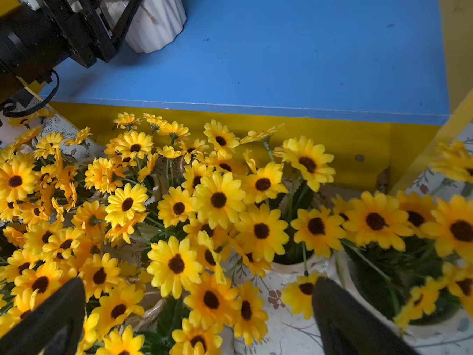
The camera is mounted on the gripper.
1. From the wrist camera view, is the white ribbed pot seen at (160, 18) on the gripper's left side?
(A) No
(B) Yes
(B)
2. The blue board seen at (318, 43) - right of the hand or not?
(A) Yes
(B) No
(A)
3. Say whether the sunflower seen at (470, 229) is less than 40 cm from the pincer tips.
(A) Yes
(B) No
(A)
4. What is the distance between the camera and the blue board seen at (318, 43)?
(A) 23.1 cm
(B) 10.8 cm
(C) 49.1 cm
(A)
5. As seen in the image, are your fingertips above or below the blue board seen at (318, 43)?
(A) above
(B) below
(B)
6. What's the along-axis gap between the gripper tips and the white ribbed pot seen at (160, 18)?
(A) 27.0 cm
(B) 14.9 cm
(A)
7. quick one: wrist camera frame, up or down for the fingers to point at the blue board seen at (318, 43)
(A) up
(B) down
(A)
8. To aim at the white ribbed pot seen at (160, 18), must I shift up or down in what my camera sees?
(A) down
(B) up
(B)
